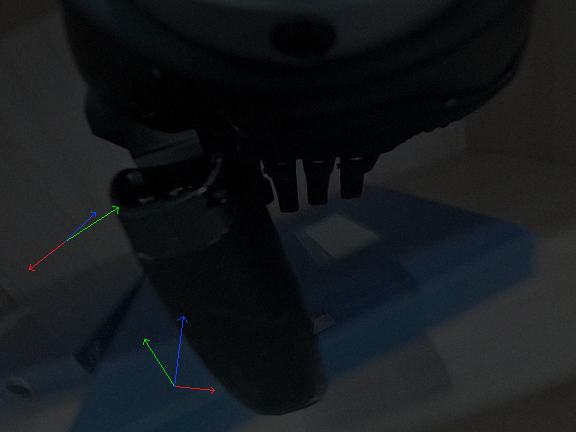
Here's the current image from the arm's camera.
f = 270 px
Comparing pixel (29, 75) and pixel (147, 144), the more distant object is pixel (29, 75).
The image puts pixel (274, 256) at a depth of 71 mm.
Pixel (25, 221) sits 384 mm from the camera.
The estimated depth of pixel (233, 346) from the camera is 73 mm.
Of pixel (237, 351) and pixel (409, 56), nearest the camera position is pixel (409, 56).
